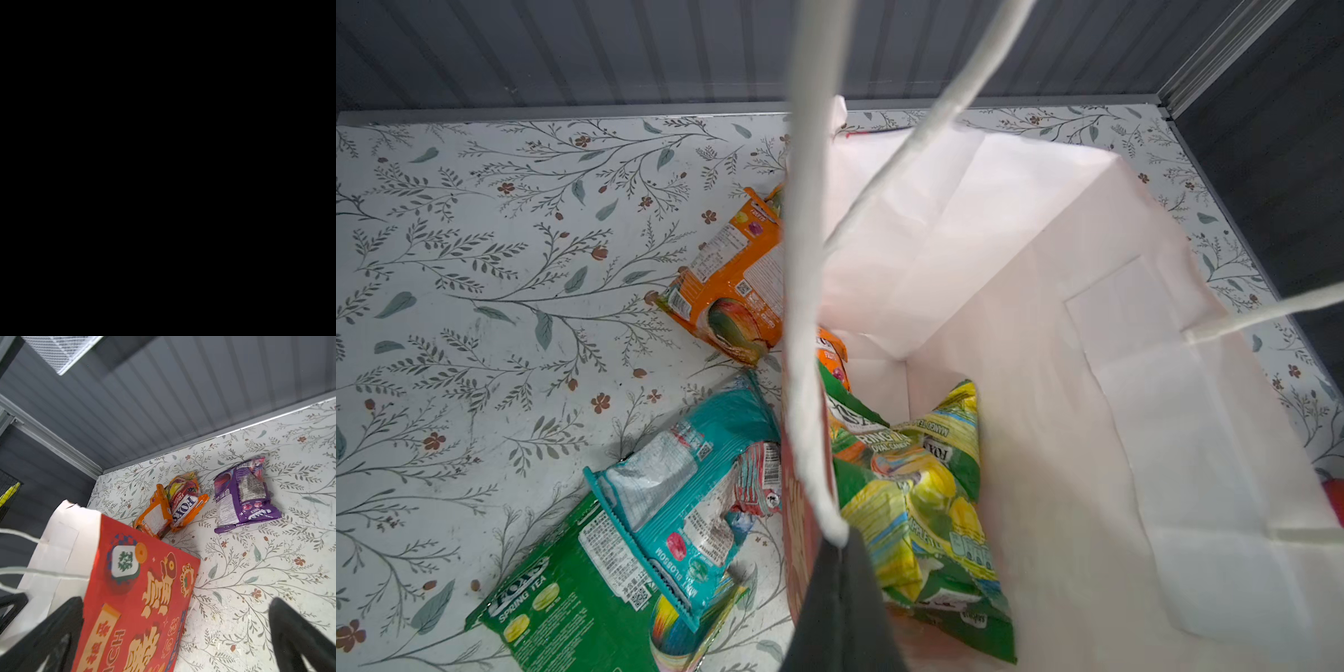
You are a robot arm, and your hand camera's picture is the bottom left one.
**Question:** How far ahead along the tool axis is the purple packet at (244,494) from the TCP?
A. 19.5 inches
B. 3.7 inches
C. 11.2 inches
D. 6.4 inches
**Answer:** C. 11.2 inches

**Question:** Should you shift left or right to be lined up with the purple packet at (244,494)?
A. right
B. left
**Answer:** A. right

